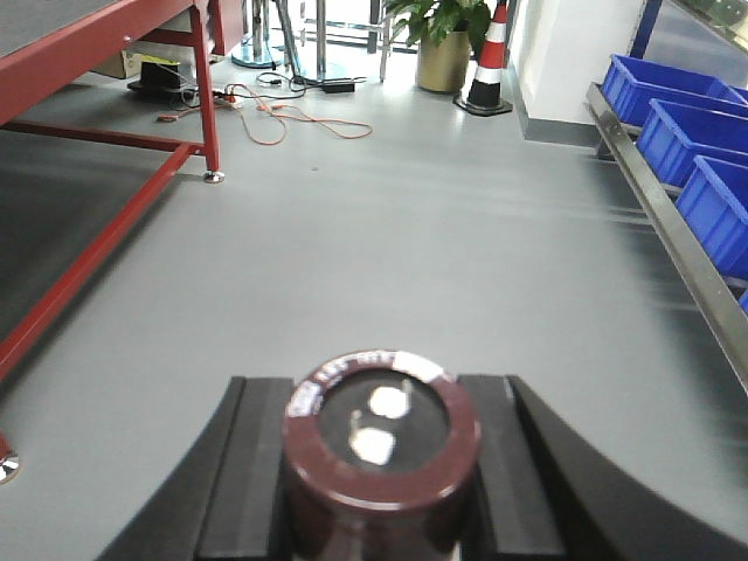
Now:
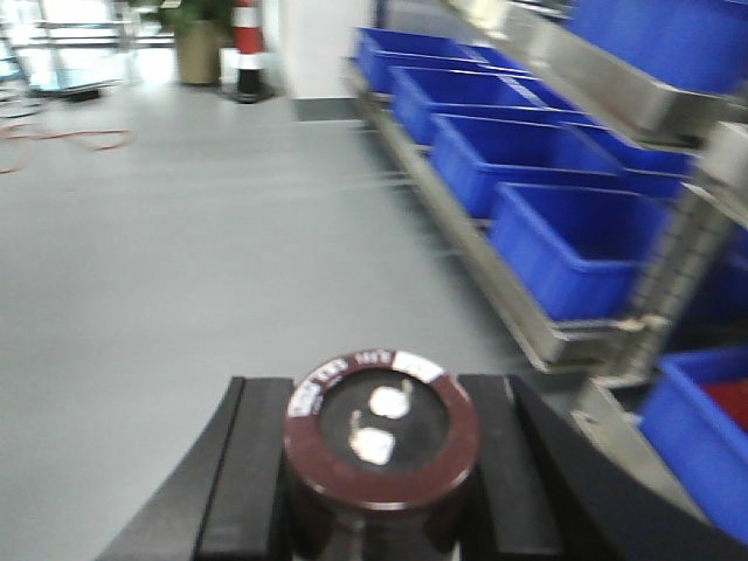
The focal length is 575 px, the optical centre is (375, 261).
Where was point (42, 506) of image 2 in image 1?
[165, 450]
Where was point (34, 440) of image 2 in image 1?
[165, 389]
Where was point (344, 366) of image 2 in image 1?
on the gripper
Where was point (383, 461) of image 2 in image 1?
moved
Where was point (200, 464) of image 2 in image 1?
on the gripper
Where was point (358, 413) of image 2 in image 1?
on the gripper
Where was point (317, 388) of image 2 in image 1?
on the gripper
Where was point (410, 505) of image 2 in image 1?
moved
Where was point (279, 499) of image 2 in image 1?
on the gripper
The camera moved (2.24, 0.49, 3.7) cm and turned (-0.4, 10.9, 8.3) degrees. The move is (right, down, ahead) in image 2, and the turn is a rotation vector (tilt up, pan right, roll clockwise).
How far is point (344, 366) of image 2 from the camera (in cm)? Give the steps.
Same point in image 1: it moves with the camera, so can't triangulate
Depth ≈ 9.8 cm
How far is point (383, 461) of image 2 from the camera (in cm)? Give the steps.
Same point in image 1: it moved, so can't triangulate
Depth ≈ 8.4 cm
